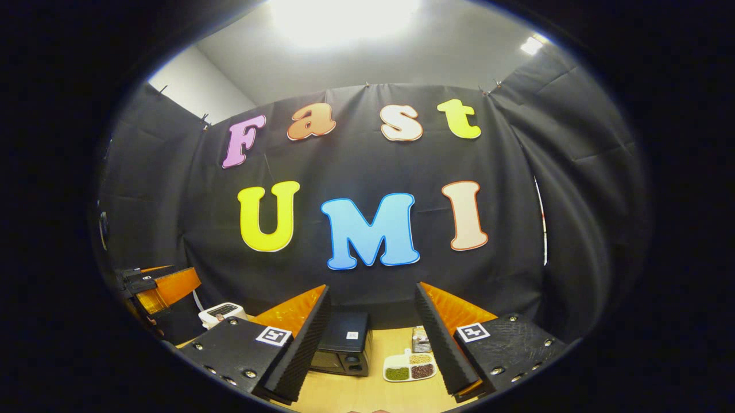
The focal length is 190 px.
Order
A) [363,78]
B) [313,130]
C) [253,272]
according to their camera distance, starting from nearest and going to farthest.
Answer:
1. [253,272]
2. [313,130]
3. [363,78]

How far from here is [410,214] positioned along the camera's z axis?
0.690 m

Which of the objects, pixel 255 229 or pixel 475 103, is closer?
pixel 255 229

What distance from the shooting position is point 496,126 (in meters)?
0.717

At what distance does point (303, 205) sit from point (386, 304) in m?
0.559

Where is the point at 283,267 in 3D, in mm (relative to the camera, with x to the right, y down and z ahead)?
(-351, 263, 664)

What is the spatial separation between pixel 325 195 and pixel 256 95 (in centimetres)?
269.7

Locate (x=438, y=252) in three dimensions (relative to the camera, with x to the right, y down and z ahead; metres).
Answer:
(0.269, 0.186, 0.664)

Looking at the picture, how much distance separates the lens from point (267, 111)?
77.7 centimetres

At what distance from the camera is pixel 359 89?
804 millimetres

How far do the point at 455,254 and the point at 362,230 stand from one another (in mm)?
387

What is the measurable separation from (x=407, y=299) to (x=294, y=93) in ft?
9.649

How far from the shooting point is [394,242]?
673 mm

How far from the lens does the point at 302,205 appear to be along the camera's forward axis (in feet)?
2.287

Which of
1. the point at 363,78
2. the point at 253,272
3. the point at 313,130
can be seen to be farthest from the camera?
the point at 363,78

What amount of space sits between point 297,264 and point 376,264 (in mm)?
317

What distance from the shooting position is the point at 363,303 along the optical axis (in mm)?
644

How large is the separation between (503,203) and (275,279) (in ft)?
3.501

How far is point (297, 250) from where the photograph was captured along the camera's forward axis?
675 mm

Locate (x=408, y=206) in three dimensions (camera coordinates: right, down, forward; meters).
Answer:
(0.150, -0.019, 0.692)

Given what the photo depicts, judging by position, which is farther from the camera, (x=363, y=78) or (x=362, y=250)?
(x=363, y=78)

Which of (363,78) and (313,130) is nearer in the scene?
(313,130)

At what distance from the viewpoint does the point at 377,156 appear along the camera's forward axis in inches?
28.58
